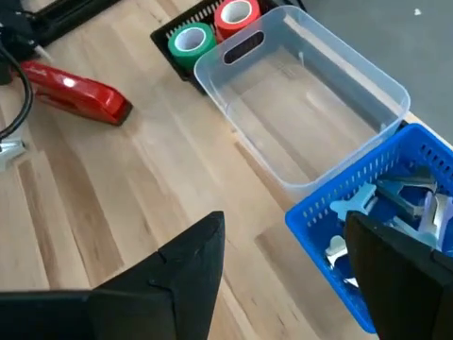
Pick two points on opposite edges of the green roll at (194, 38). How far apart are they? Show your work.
True size: about 6.4 cm
Endpoints: (176, 60), (207, 24)
Apparent size = sqrt((207 - 176)^2 + (60 - 24)^2) = 48 px
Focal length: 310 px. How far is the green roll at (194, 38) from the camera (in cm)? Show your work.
Distance from the camera = focal length * true size / apparent size = 310 * 6.4 / 48 = 41.3 cm
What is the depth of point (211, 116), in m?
0.403
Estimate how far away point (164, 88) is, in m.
0.442
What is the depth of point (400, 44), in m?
1.465
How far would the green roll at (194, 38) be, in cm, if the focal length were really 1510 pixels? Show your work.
Distance from the camera = focal length * true size / apparent size = 1510 * 6.4 / 48 = 201.3 cm
